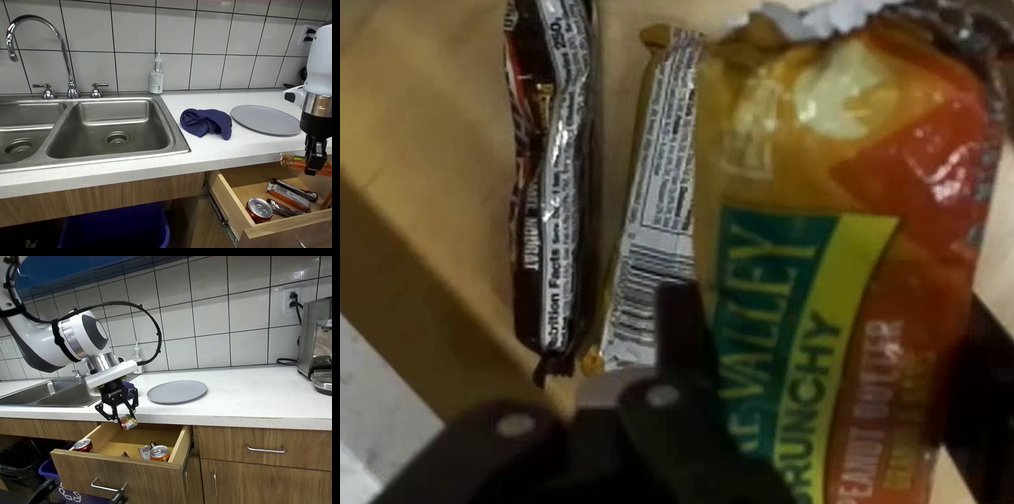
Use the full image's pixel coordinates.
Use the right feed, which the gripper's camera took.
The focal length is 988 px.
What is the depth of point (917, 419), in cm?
14.7
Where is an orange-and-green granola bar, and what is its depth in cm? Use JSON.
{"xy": [880, 152], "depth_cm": 12.8}
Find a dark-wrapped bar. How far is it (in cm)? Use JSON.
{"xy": [550, 152], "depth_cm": 30.3}
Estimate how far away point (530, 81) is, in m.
0.305
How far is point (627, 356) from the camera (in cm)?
30.9
